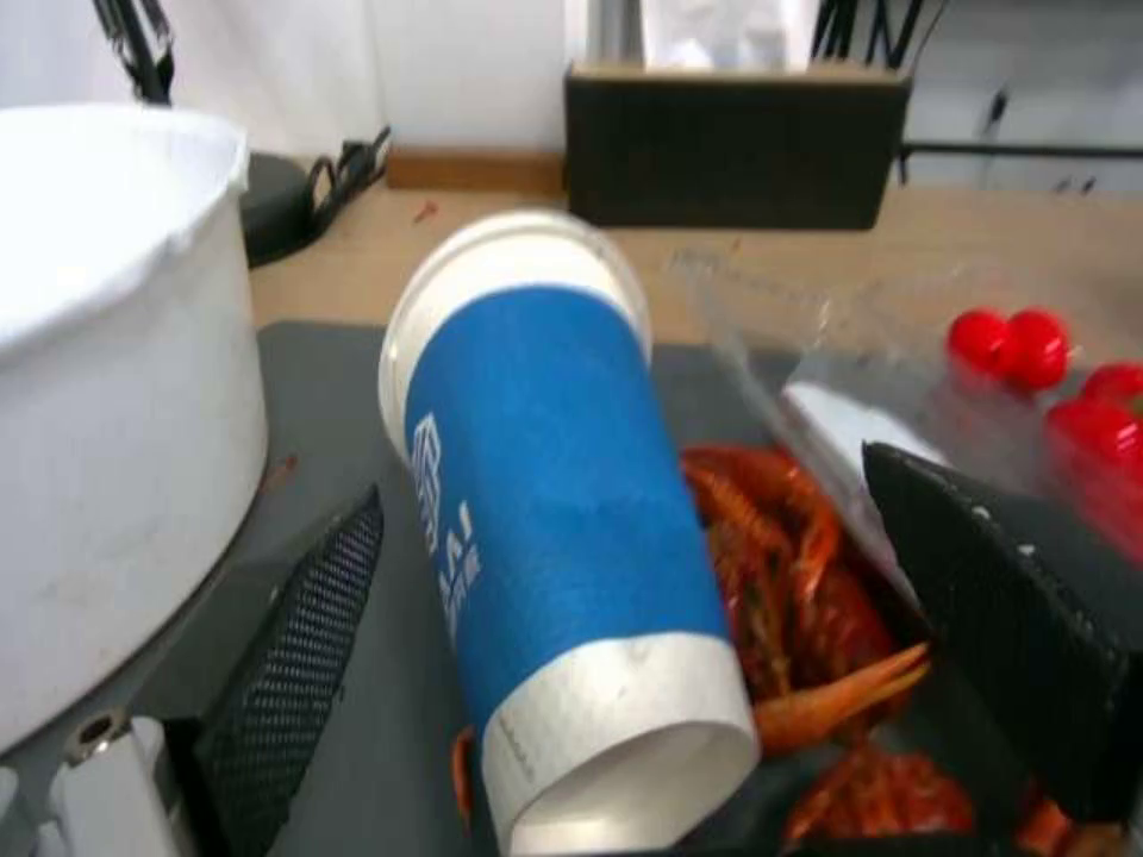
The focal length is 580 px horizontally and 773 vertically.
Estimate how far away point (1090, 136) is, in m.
2.190
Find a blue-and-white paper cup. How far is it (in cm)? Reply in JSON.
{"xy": [600, 676], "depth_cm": 10.5}
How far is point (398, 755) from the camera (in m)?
0.161
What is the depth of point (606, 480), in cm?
13.1
